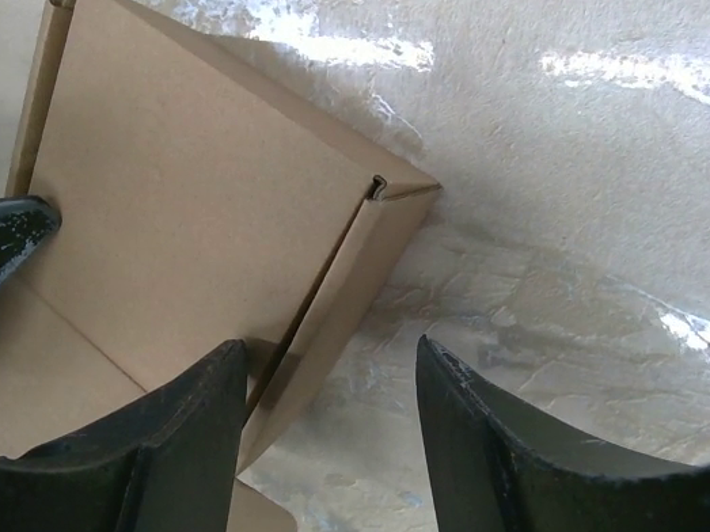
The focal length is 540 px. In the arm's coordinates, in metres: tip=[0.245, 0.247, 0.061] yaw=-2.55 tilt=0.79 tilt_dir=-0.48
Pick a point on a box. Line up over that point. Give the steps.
Box: at (230, 212)
Where the gripper would land: (330, 349)
Offset right in the picture: about -0.021 m
Offset up in the picture: about 0.038 m
Picture right, in the arm's axes = (cos(yaw), sin(yaw)) = (cos(-2.55), sin(-2.55)) = (-0.830, -0.558)
Picture up, in the arm's axes = (-sin(yaw), cos(yaw)) = (0.558, -0.830)
Move = offset right * picture right + offset up * picture up = -0.021 * (-0.830, -0.558) + 0.038 * (0.558, -0.830) = (0.039, -0.020) m
Target = tip + move = (0.245, 0.247) + (0.039, -0.020) = (0.284, 0.227) m
Length of the move = sqrt(0.039^2 + (-0.020)^2) = 0.044 m
Already lined up (within 0.02 m)? 0.044 >= 0.02, so no
